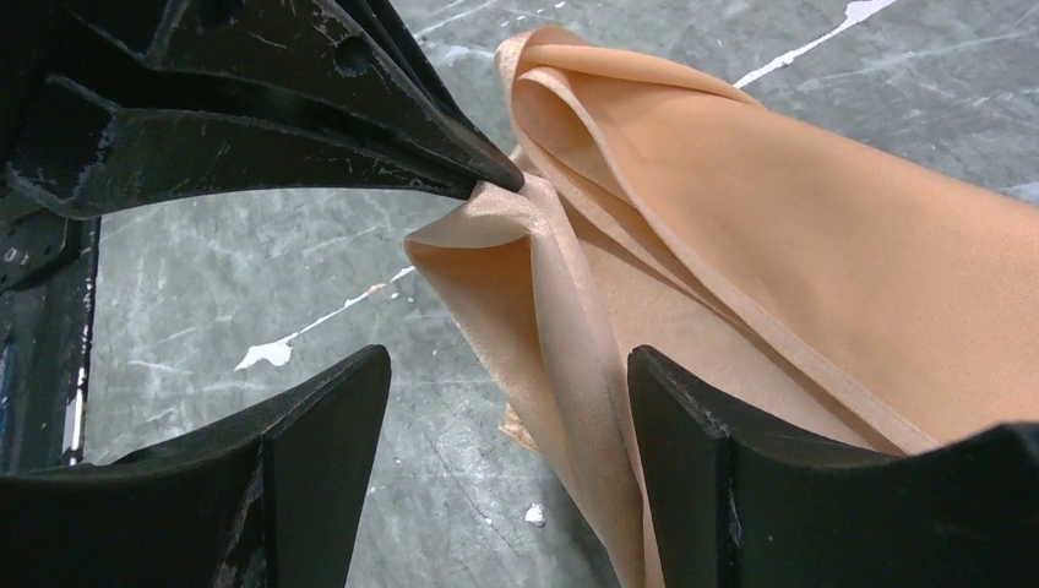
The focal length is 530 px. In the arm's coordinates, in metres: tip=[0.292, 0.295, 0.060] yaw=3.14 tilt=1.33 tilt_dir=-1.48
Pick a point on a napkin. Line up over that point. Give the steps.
Napkin: at (795, 245)
Where the gripper would land: (563, 399)
Gap right in the picture ≈ 0.084 m
Gap up in the picture ≈ 0.039 m
Picture right, in the arm's axes = (cos(yaw), sin(yaw)) = (cos(3.14), sin(3.14)) = (-1.000, 0.002)
Picture up, in the arm's axes = (-sin(yaw), cos(yaw)) = (-0.002, -1.000)
Move = gap right × picture right + gap up × picture up = 0.084 × (-1.000, 0.002) + 0.039 × (-0.002, -1.000) = (-0.084, -0.039) m
Target = tip + move = (0.292, 0.295) + (-0.084, -0.039) = (0.208, 0.256) m
Distance to move = √((-0.084)² + (-0.039)²) = 0.093 m
Lined up to begin with (within 0.02 m)? 0.093 ≥ 0.02, so no
